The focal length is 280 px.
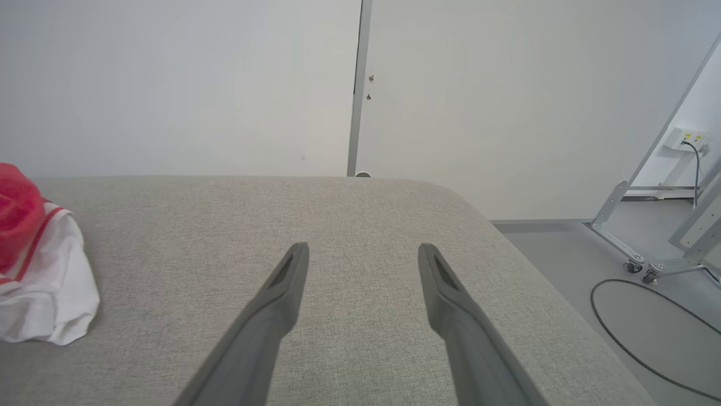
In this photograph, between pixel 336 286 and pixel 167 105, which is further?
pixel 167 105

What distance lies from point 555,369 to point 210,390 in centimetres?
24.1

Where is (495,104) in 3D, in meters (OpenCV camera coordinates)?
(0.326, -0.235, 0.663)

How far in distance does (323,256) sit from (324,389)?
4.53 inches

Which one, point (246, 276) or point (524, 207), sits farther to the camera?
point (524, 207)

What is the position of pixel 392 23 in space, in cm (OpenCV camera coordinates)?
(6.4, -34.3, 52.7)

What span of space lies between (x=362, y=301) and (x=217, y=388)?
0.18 metres

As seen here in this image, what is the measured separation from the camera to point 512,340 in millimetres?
217

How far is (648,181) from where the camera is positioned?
1.21 metres

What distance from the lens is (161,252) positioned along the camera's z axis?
0.784ft

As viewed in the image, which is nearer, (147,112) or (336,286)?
(336,286)

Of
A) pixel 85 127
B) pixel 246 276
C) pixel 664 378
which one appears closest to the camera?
pixel 246 276

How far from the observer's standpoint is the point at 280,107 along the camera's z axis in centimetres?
53.5

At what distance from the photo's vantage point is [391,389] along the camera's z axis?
0.17 m

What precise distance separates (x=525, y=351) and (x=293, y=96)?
515 millimetres

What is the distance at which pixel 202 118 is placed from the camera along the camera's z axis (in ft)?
1.69

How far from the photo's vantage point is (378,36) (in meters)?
0.53

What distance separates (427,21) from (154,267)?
59.5 centimetres

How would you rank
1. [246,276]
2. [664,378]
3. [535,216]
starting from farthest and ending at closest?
[535,216] > [664,378] > [246,276]

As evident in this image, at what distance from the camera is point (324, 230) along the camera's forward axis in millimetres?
298

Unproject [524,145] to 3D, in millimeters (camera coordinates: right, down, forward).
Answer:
(441, -153, 741)

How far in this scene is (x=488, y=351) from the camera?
65 millimetres

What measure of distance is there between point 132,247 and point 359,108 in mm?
450
